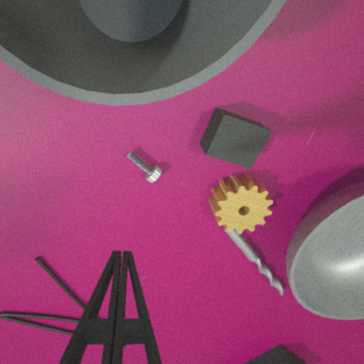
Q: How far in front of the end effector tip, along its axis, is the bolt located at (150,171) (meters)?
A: 0.089 meters from the fingertips.
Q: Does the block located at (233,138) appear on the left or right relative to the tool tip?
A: Right, no doubt.
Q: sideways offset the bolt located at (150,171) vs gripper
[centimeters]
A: Maybe 1.3 centimeters right.
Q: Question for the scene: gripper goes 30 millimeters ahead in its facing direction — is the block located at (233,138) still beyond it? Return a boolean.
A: true
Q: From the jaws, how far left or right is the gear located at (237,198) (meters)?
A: Close to 0.071 meters right.
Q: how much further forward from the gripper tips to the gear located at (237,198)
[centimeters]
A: 7.8 centimeters forward.
